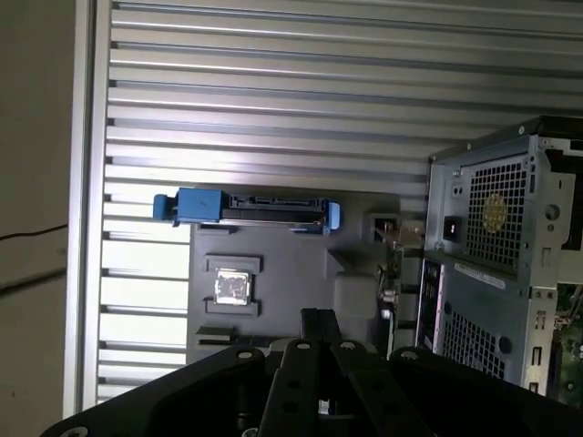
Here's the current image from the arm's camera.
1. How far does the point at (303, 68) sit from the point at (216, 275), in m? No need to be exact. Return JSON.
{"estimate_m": 0.23}
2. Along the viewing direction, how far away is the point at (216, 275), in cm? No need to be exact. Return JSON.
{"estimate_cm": 37}
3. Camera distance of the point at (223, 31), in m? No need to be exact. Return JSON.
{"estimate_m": 0.37}
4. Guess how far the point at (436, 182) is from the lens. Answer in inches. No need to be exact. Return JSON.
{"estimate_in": 15}
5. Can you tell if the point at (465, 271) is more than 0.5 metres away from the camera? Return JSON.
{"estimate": false}
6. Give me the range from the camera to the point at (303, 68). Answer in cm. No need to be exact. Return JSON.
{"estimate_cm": 37}
